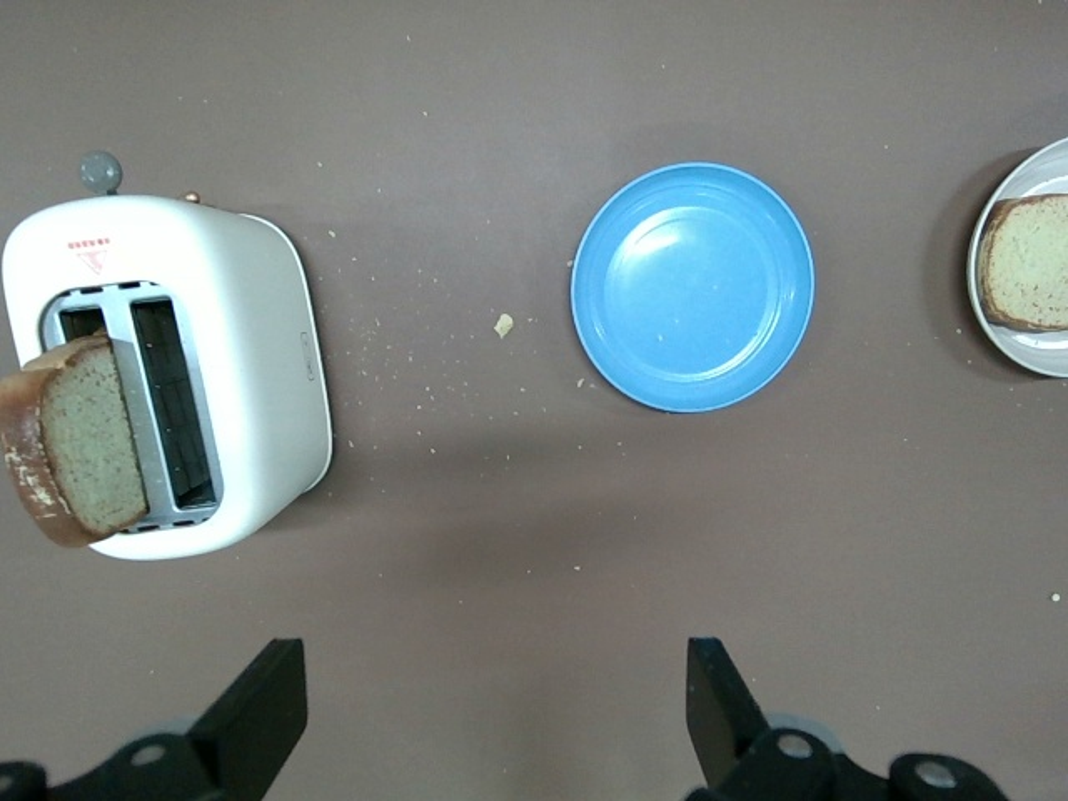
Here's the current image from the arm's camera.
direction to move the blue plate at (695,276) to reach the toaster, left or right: left
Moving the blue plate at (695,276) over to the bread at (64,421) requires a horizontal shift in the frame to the left.
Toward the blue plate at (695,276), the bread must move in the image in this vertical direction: up.
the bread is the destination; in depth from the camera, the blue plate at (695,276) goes closer
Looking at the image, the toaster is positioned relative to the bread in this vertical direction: up.
